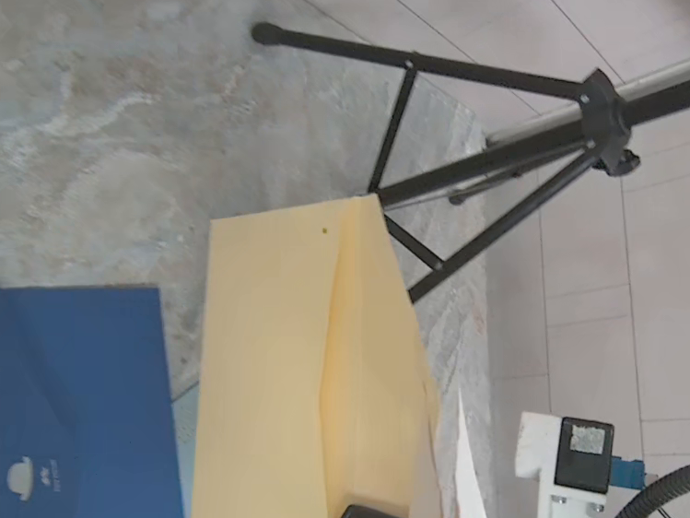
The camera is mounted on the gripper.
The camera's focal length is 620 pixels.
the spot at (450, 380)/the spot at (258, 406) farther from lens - The spot at (450, 380).
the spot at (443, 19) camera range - 65.8 centimeters.
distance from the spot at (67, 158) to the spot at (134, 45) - 10.1 centimeters.
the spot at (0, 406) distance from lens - 40.9 centimeters.
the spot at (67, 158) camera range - 46.3 centimeters.
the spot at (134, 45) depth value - 50.9 centimeters.
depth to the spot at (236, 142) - 55.4 centimeters.
